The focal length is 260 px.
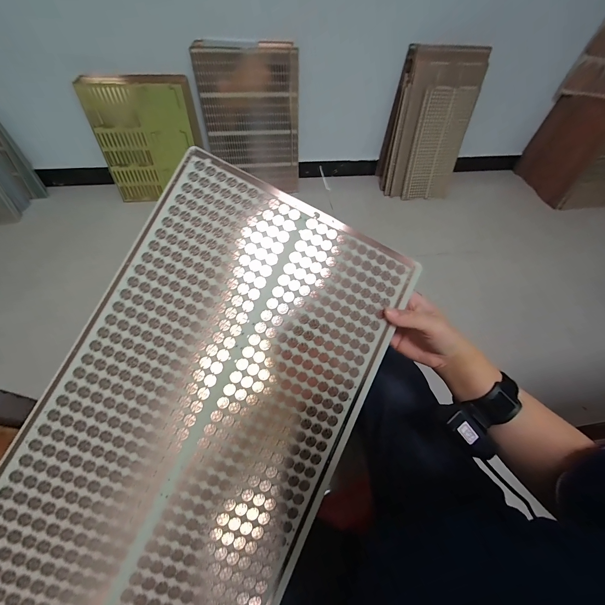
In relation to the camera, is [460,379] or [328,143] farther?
[328,143]

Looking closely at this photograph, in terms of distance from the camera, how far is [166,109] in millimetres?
1139

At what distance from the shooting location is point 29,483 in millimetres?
246

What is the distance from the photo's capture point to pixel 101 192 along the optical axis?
58.06 inches

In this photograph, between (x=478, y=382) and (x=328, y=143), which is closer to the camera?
(x=478, y=382)

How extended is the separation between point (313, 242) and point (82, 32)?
1777 mm

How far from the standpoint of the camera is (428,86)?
1.158 m

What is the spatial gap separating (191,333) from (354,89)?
2.591 m

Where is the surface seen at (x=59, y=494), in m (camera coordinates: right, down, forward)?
(-0.231, 0.182, 0.249)

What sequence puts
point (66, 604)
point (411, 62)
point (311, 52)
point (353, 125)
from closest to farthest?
point (66, 604)
point (411, 62)
point (311, 52)
point (353, 125)

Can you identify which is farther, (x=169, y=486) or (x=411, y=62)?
(x=411, y=62)

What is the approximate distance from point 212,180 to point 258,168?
1.263 meters

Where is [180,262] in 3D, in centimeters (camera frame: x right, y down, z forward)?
(-13.2, -4.3, 28.4)

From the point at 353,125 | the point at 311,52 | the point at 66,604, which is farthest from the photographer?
the point at 353,125

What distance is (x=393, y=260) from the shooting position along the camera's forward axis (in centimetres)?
30.8

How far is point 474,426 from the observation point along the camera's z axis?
306 millimetres

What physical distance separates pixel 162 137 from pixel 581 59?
189.2cm

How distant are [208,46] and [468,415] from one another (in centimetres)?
147.4

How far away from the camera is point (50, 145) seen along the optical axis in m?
1.297

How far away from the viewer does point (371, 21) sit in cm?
172.8

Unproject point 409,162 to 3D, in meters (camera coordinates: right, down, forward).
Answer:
(0.558, -0.729, 1.364)

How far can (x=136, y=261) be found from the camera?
0.913 ft

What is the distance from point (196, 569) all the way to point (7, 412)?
1.109ft
